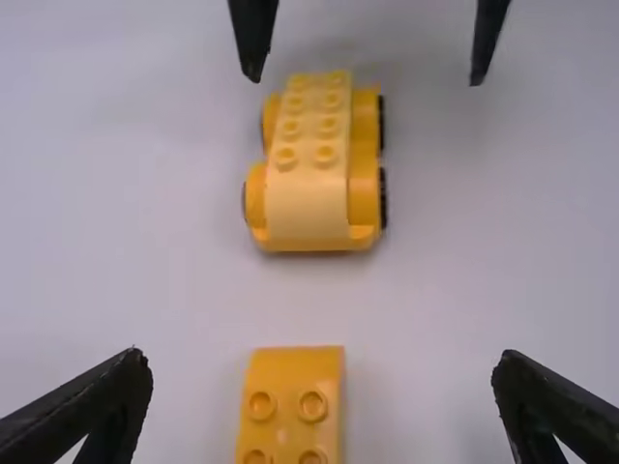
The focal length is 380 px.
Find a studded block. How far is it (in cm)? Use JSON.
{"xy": [290, 406], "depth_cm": 11.6}
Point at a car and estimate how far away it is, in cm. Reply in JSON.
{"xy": [310, 175], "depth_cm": 14.4}
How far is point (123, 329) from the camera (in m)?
0.166
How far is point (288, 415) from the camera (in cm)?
11.5
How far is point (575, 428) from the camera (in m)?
0.066
